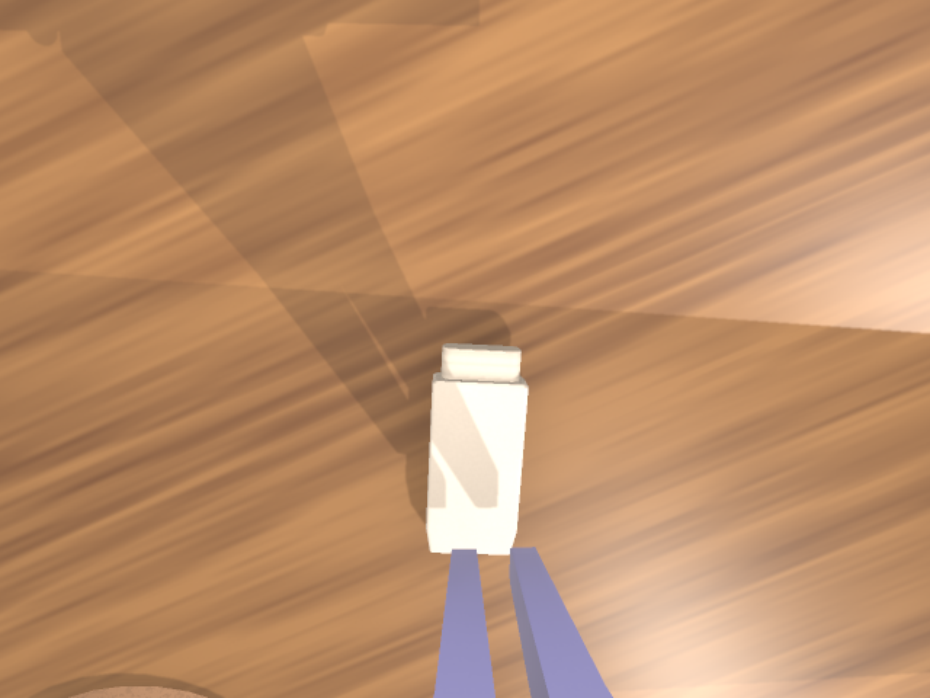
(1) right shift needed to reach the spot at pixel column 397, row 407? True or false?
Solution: false
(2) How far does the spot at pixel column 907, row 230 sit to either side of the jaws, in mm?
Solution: Roughly 96 millimetres right for the spot at pixel column 907, row 230.
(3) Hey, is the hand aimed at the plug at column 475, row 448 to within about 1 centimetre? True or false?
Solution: false
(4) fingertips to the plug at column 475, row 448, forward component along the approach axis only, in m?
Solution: That'd be 0.010 metres.
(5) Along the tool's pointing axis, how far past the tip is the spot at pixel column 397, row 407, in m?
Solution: 0.019 metres along the approach axis.
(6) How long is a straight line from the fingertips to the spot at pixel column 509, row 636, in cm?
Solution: Approximately 4.0 centimetres.
